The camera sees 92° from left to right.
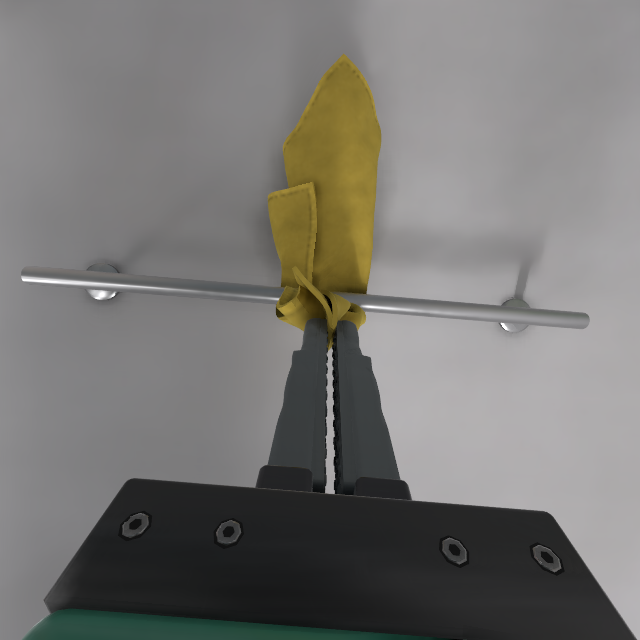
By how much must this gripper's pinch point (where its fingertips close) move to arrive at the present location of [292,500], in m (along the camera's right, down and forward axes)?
(-0.011, 0.026, -0.111)

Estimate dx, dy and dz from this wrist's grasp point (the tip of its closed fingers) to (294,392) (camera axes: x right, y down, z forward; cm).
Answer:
(-1.4, 1.7, -6.5)

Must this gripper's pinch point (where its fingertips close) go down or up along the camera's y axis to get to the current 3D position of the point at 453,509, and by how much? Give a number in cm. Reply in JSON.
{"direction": "down", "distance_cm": 2.8}

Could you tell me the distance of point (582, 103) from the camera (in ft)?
1.17

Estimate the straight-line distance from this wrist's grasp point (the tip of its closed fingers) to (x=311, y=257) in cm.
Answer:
13.1

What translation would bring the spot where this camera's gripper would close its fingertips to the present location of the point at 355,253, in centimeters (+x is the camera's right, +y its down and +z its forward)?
(2.7, -6.8, 11.6)

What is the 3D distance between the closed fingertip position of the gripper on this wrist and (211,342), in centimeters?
22.4

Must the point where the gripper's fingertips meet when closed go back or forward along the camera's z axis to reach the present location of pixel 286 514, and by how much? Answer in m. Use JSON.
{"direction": "back", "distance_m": 0.114}

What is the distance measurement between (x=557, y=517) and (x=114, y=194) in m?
0.65

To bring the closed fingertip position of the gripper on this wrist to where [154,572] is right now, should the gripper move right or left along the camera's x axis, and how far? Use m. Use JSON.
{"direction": "left", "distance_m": 0.029}

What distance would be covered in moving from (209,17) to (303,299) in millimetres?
369

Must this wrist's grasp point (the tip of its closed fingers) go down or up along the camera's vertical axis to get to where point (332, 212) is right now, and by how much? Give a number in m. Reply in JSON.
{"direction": "up", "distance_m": 0.105}

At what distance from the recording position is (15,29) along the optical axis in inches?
12.59

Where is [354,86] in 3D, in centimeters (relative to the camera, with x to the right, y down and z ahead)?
(3.1, -20.7, 27.5)

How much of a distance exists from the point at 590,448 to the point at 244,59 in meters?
0.61

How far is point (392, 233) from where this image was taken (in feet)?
1.16

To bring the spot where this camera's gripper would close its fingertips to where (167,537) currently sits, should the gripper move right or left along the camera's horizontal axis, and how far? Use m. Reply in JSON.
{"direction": "left", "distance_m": 0.030}

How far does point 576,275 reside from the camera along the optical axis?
1.210 feet

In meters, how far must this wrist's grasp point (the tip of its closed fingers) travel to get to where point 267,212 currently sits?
0.23

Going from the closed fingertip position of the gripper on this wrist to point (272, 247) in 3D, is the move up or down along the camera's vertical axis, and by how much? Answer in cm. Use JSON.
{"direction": "up", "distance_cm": 8.9}
